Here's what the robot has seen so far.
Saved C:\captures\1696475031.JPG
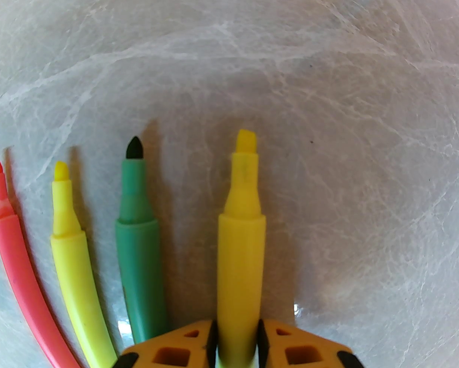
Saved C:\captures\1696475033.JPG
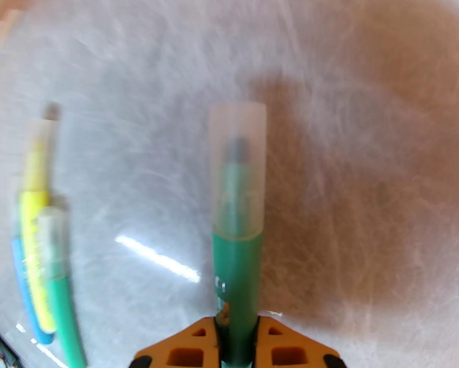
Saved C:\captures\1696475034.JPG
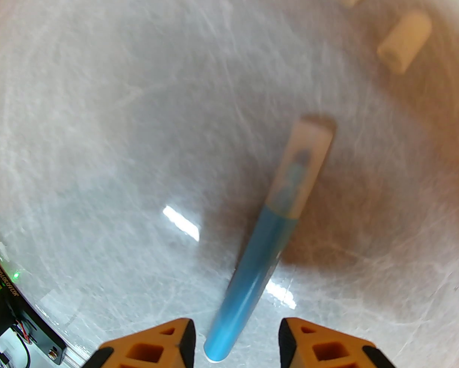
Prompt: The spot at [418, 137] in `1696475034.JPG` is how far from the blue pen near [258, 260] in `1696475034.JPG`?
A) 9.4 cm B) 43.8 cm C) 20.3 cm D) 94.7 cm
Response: A

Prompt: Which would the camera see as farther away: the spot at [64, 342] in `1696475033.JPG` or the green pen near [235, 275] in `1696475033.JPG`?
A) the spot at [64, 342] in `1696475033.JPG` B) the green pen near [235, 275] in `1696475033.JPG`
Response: A

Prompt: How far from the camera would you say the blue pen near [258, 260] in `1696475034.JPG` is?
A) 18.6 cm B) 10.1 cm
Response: B

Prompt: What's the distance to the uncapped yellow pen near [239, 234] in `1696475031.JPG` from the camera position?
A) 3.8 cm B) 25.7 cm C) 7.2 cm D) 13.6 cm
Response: C

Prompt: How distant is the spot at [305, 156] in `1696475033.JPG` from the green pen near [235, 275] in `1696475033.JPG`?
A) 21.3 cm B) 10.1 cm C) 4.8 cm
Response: C

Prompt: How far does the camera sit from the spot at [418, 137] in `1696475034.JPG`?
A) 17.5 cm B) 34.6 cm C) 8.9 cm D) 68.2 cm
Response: C

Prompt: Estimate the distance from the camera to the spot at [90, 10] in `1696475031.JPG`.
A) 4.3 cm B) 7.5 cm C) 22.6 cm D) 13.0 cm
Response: B

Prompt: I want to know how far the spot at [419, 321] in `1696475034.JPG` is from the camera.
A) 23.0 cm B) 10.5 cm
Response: B

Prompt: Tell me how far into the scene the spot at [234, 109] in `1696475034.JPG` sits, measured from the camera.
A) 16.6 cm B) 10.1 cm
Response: B

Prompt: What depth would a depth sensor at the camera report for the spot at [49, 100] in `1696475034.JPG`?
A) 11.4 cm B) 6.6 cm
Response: A

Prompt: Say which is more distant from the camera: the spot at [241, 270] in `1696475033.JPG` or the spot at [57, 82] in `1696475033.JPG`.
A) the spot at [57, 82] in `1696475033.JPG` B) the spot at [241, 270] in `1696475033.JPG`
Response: A

